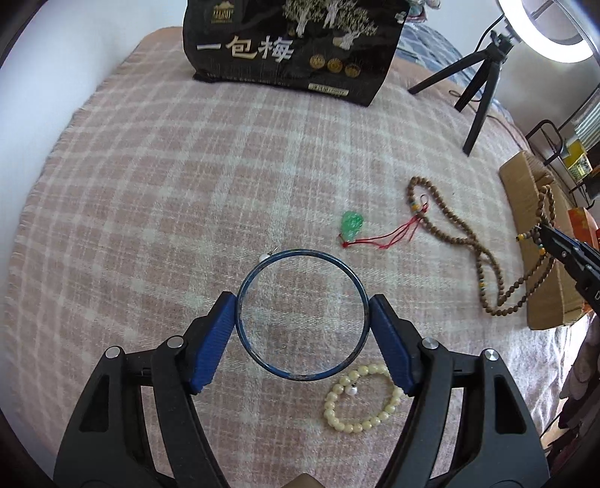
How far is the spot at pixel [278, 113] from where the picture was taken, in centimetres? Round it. 21 cm
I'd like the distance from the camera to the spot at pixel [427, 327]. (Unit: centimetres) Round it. 16 cm
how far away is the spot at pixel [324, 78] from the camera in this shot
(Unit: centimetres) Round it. 21 cm
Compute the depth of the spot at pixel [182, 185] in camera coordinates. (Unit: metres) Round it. 0.17 m
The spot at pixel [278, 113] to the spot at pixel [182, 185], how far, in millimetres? 121 mm
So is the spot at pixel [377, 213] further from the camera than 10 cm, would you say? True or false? true
